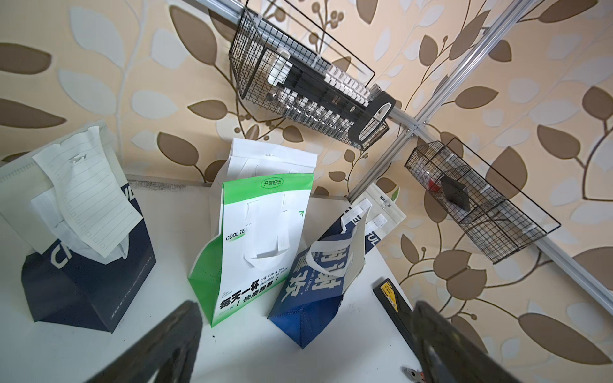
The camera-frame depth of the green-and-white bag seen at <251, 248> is 38.6 centimeters.
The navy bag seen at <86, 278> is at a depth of 25.4 centimeters.
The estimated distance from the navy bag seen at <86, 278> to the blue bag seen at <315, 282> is 34.9 centimeters.
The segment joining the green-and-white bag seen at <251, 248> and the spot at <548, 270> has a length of 77.0 centimeters.
